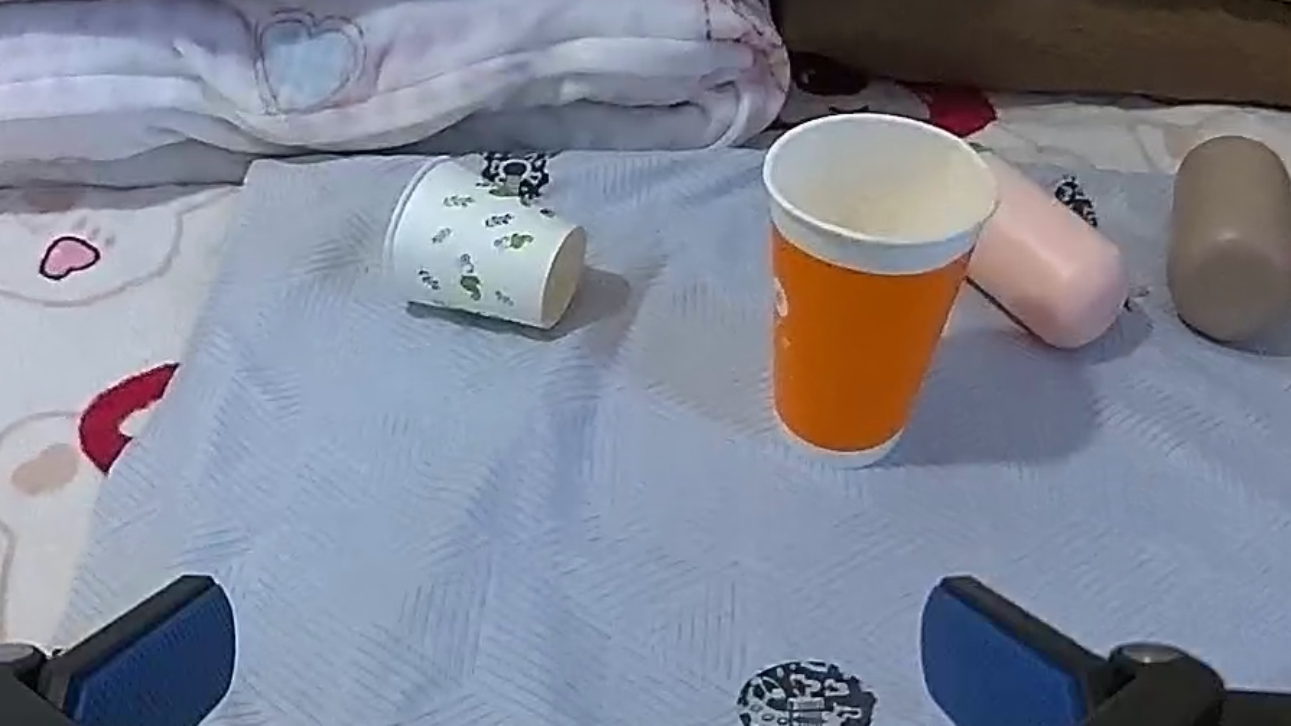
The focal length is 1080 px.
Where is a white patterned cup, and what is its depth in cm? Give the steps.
Location: (485, 261)
Opposite edges: (389, 223), (584, 262)
Size in the image = √((584 - 389)² + (262 - 223)²) = 199 px
Real size ≈ 9.3 cm
Depth = focal length · real size / size in the image = 1080 · 9.3 / 199 = 50.5 cm
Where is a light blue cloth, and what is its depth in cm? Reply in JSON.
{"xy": [555, 543], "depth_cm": 42.3}
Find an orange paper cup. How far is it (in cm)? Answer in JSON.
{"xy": [865, 298], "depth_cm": 37.7}
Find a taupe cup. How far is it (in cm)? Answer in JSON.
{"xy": [1229, 235], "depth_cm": 46.1}
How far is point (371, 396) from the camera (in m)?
0.49
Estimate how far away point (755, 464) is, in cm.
45.3
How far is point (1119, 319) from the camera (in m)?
0.51
